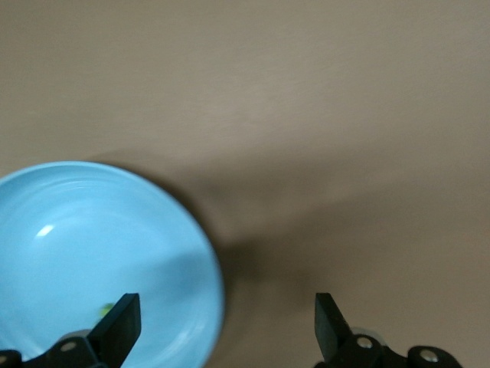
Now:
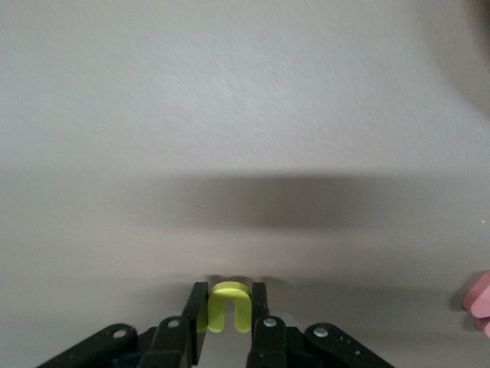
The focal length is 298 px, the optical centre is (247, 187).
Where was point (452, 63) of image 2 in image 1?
out of view
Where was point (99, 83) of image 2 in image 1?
[421, 108]
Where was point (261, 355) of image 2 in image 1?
on the gripper
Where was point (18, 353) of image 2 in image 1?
[392, 330]
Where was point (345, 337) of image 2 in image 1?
on the gripper
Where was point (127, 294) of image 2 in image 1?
[468, 254]
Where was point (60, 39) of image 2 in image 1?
[386, 87]
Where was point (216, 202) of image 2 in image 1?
out of view
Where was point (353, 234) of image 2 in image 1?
out of view
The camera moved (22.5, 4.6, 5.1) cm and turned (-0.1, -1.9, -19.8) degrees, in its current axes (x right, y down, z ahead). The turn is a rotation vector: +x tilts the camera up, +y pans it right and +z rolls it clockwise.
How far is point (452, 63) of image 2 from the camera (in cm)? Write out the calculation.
Match in image 1: out of view, so can't triangulate
Depth by eye ≈ 14.3 cm
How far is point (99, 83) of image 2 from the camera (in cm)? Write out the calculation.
Match in image 1: (421, 108)
Lens distortion: small
Corrected for the turn = (421, 108) rotated by (0.1, 1.9, 19.8) degrees = (452, 172)
Disparity in x = 452 - 99 = 353 px
Pixels from centre = 452 - 247 = 205 px
Depth = (focal length * move right - pixels from centre * move ahead) / disparity = (298 * 22.5 - 205 * 5.1) / 353 = (6705 - 1045.5) / 353 = 5659.5 / 353 = 16.0 cm
